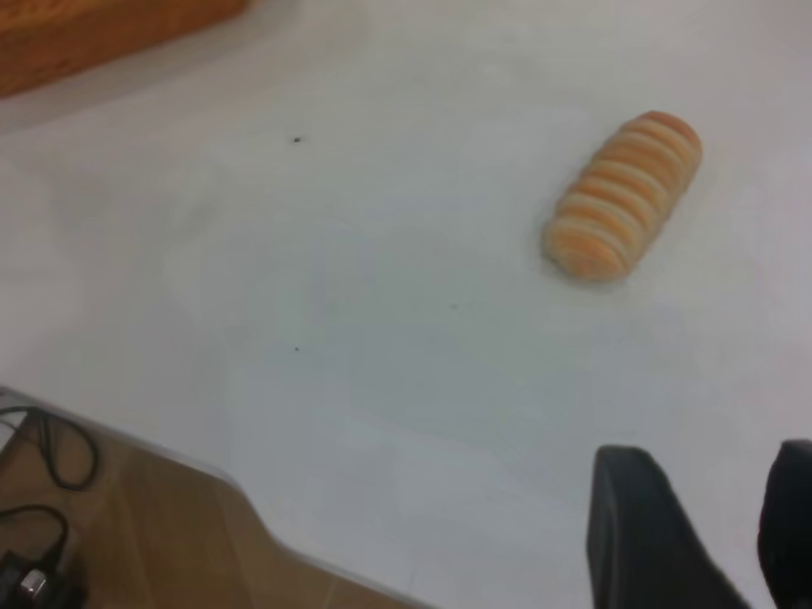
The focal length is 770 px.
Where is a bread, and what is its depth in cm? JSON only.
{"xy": [624, 197], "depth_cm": 48.8}
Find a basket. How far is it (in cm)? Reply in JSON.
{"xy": [76, 39], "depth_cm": 55.4}
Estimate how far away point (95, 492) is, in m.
1.317
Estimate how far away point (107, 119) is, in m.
0.557
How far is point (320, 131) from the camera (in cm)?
55.8
